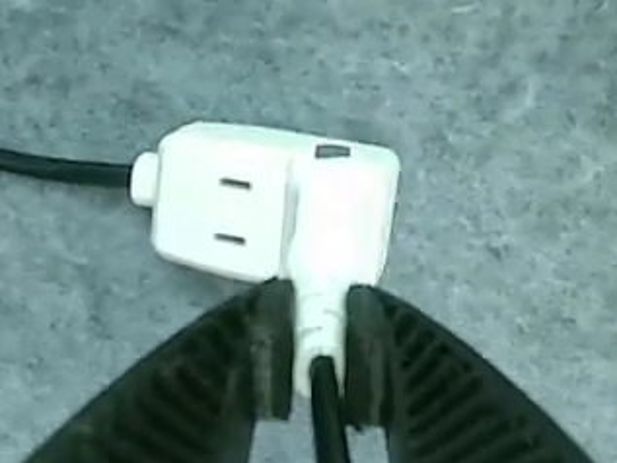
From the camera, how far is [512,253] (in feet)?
0.64

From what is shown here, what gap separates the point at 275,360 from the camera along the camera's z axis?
0.12 metres

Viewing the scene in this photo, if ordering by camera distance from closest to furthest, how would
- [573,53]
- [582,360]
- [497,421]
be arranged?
[497,421], [573,53], [582,360]

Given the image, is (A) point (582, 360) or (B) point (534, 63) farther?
(A) point (582, 360)

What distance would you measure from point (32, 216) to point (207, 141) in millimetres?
54

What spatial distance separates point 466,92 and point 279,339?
0.284ft

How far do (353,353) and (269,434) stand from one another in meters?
0.10

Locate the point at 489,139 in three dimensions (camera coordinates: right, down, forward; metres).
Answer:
(0.039, -0.020, 0.187)

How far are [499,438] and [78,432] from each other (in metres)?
0.04

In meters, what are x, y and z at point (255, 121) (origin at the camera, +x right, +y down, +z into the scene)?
(-0.012, -0.024, 0.193)

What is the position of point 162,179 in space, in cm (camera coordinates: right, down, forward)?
(-3.0, -1.1, 18.4)

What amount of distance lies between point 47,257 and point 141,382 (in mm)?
116

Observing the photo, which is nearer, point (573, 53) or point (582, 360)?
point (573, 53)

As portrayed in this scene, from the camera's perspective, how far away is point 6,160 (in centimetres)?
20.2

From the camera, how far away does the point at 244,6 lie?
184 millimetres

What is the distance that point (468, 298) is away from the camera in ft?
0.66

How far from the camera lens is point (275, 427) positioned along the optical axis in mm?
220

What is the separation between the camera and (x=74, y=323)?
21.8 cm

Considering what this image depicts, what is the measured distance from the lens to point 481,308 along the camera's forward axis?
201mm

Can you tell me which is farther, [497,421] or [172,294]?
[172,294]

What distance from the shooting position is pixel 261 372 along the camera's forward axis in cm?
11.6

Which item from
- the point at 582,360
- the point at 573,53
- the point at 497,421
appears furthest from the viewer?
the point at 582,360
